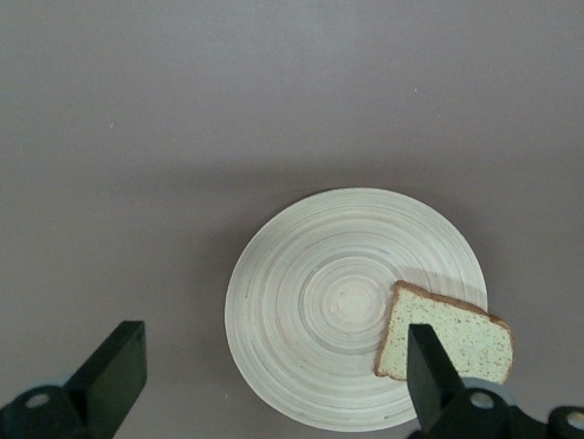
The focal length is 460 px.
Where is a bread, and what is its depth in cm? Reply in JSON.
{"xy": [475, 339], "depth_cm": 50.8}
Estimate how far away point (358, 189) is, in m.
0.501
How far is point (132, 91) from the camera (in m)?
0.506
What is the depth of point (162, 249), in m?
0.539
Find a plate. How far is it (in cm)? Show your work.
Pixel: (307, 302)
Endpoints: (277, 410), (418, 201)
Size in the image = √((418 − 277)² + (410 − 201)²) = 252 px
True size ≈ 30.3 cm
Distance = focal length × true size / size in the image = 460 × 30.3 / 252 = 55.3 cm
